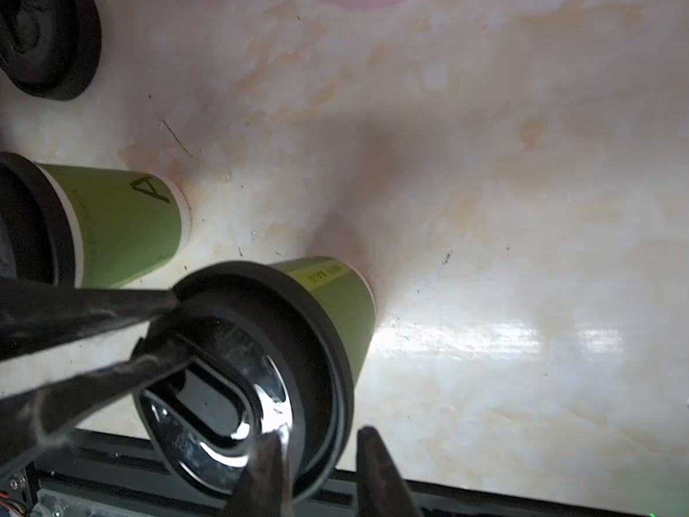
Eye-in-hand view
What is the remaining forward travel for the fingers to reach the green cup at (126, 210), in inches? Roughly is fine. 6 inches
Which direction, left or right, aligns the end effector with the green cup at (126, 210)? Left
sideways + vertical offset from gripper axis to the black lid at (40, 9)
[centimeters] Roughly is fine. Left: 19 centimeters; up: 9 centimeters
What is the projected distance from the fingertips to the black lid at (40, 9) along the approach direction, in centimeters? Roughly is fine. 25 centimeters
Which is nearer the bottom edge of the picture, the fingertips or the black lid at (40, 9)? The fingertips
